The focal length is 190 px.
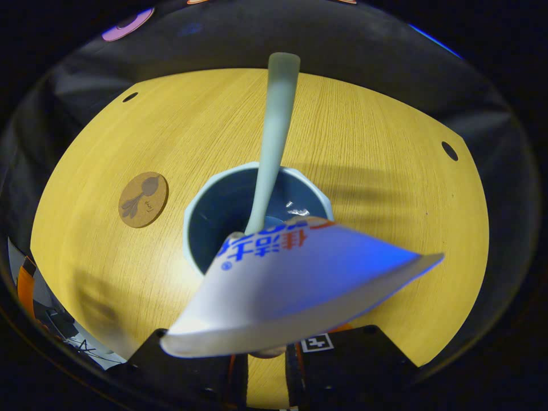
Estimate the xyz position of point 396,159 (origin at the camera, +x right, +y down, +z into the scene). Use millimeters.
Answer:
(185, -79, 224)

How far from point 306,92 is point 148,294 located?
0.430 meters

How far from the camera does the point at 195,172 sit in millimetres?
212

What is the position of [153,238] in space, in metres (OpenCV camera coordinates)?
(-0.141, 0.043, 0.179)

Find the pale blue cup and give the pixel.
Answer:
[196, 211]

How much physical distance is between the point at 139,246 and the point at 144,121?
0.890ft

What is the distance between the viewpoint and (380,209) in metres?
0.194

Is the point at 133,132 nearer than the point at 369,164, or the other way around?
the point at 369,164

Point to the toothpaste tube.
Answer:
(293, 279)

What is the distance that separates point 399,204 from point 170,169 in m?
0.304

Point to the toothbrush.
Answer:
(273, 131)

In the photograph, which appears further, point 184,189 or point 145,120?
point 145,120

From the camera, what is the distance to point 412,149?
235 mm

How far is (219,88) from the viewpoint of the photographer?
28.6 cm

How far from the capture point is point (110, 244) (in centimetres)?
17.0

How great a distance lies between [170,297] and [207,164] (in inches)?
7.35

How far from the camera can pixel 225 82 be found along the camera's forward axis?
298 mm

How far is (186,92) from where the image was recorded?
0.288m

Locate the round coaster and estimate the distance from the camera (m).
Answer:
(143,199), 0.194 m

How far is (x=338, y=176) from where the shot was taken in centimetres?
20.9

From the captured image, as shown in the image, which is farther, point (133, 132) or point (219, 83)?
point (219, 83)
